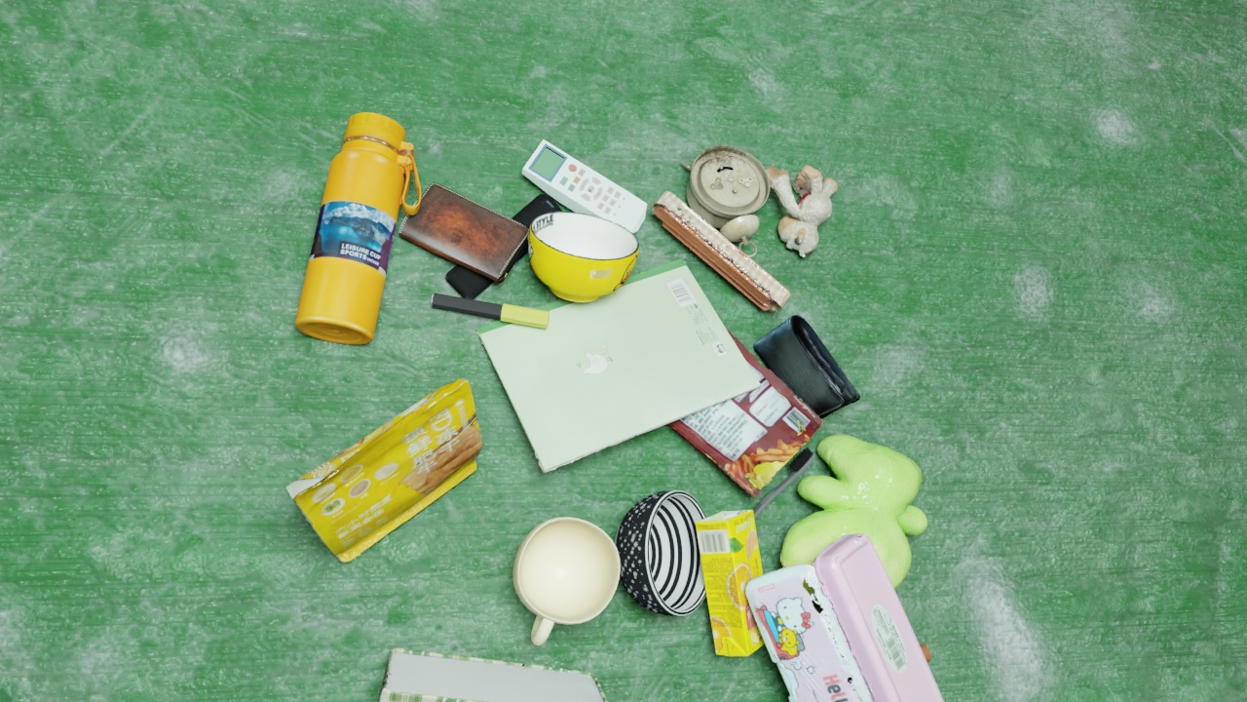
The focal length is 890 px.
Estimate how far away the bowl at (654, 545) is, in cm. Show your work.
Opposite edges: (659, 491), (660, 614)
Physical size across the view ≈ 12.2 cm
Size in pixels = √((660 - 659)² + (614 - 491)²) = 123 px
Distance from the camera = focal length × physical size / size in pixels = 890 × 12.2 / 123 = 88.3 cm
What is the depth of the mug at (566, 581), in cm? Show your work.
Opposite edges: (543, 522), (543, 644)
Physical size across the view ≈ 11.7 cm
Size in pixels = 644 - 522 = 122 px
Distance from the camera = focal length × physical size / size in pixels = 890 × 11.7 / 122 = 85.4 cm
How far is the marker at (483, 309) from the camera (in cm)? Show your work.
Opposite edges: (431, 300), (549, 320)
Physical size across the view ≈ 12.5 cm
Size in pixels = √((549 - 431)² + (320 - 300)²) = 120 px
Distance from the camera = focal length × physical size / size in pixels = 890 × 12.5 / 120 = 92.7 cm
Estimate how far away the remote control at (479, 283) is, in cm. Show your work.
Opposite edges: (456, 291), (558, 203)
Physical size across the view ≈ 14.6 cm
Size in pixels = √((558 - 456)² + (291 - 203)²) = 135 px
Distance from the camera = focal length × physical size / size in pixels = 890 × 14.6 / 135 = 96.3 cm
